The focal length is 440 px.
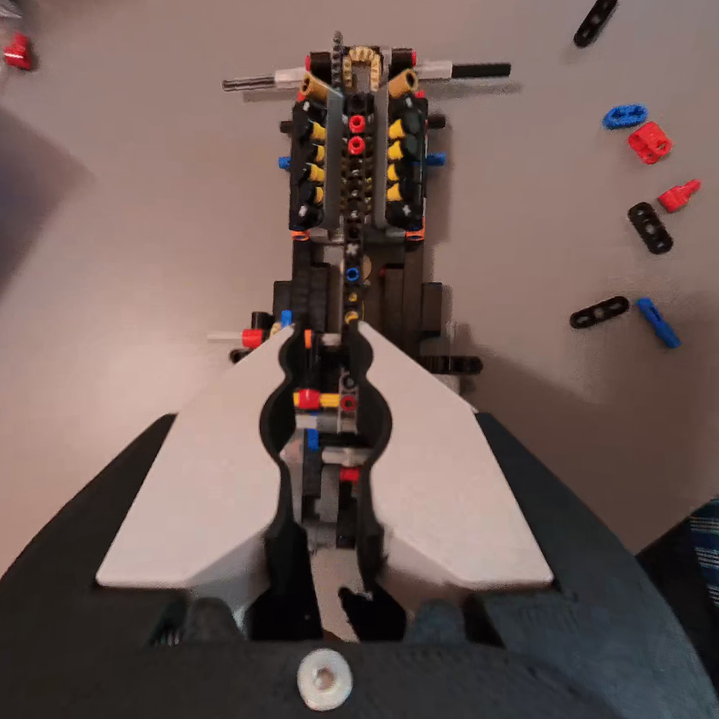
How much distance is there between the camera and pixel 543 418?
19.8 cm

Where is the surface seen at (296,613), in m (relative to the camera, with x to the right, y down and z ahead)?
(-0.029, 0.115, 0.193)

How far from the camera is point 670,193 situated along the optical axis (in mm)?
194

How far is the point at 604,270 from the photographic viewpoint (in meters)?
0.200

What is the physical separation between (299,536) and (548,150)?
0.660 ft

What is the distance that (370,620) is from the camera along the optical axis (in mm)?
193

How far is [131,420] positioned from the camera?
19.7 cm

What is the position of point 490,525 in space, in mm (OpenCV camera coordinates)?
(21, 27, 72)

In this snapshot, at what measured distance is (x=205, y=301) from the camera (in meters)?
0.200

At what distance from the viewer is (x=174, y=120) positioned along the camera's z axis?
20.3 cm

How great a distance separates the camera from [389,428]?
9.1 cm

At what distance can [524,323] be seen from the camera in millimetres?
199

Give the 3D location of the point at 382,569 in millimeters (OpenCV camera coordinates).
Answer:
(3, 34, 71)

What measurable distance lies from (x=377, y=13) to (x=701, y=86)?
142 mm
